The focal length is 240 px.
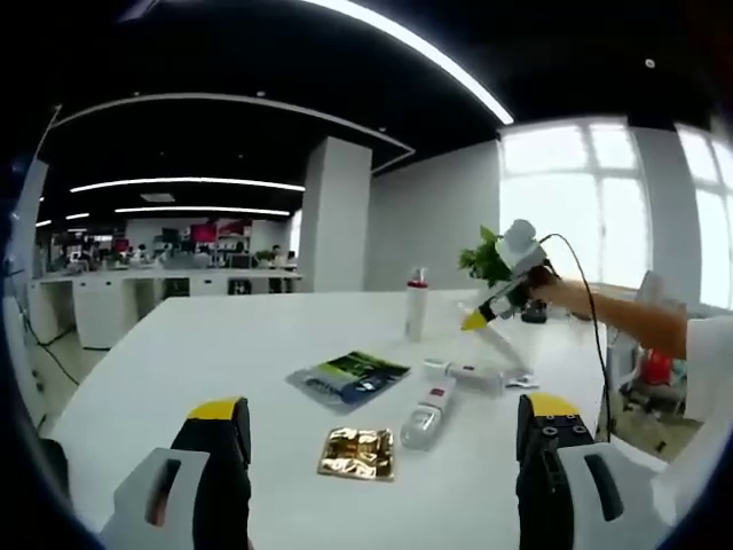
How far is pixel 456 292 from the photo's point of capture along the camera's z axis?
5.264ft

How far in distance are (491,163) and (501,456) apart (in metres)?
2.964

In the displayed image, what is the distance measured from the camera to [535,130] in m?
1.809

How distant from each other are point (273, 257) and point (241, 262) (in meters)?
1.101

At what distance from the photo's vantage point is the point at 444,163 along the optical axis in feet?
9.557

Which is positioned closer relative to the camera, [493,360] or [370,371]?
[370,371]

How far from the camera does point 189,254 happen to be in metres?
3.499

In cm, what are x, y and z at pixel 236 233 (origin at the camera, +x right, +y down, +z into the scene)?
(-315.3, -123.5, 460.8)

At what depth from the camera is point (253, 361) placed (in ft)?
1.138

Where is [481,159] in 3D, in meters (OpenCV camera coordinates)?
(1.240, -1.557, 2.439)

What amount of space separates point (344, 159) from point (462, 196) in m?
1.588

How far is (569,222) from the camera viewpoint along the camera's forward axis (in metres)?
1.707

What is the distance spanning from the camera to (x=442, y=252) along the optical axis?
9.906 ft

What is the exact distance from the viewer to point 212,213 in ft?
14.726

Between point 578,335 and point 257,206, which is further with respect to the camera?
point 257,206

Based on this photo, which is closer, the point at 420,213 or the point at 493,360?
the point at 493,360

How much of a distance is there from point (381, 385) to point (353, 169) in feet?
10.329

